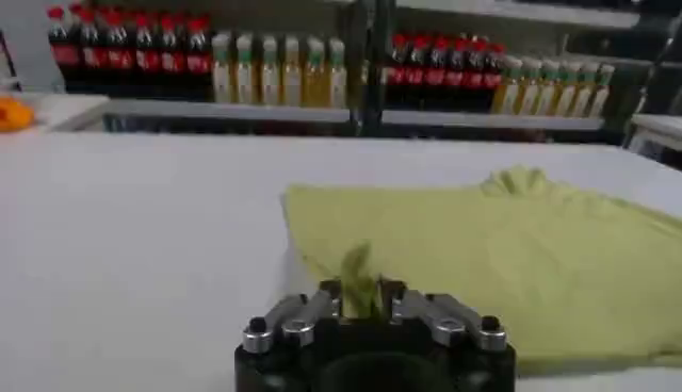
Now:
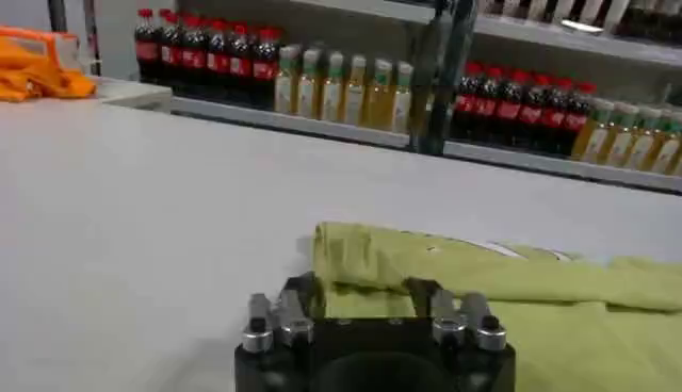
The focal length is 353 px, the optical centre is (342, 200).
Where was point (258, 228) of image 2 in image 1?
[247, 238]
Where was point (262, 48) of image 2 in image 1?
[193, 40]
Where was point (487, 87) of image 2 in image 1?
[414, 57]
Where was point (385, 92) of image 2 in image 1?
[321, 71]
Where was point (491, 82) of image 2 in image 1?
[417, 52]
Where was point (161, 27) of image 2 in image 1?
[77, 27]
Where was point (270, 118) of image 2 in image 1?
[212, 111]
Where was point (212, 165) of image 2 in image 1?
[188, 184]
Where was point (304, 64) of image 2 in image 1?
[238, 52]
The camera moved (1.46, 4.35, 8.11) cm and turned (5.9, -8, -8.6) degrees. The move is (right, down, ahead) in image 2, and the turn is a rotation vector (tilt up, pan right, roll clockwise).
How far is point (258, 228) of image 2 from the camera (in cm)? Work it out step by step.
In image 1: (247, 238)
Lens distortion: small
Corrected for the turn = (247, 238) rotated by (-5.9, 8, 8.6) degrees = (290, 263)
Disparity in y = 263 − 228 = 35 px
Pixels from centre = 263 − 200 = 63 px
Depth = (focal length × move down − pixels from centre × move ahead) / disparity = (353 × 4.35 − 63 × 8.11) / 35 = (1535.55 − 510.93) / 35 = 1024.62 / 35 = 29.3 cm
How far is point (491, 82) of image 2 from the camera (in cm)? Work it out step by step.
In image 1: (417, 52)
Lens distortion: small
Corrected for the turn = (417, 52) rotated by (-5.9, 8, 8.6) degrees = (486, 104)
Disparity in y = 104 − 82 = 22 px
Pixels from centre = 104 − 200 = -96 px
Depth = (focal length × move down − pixels from centre × move ahead) / disparity = (353 × 4.35 − (-96) × 8.11) / 22 = (1535.55 − (-778.56)) / 22 = 2314.11 / 22 = 105.2 cm
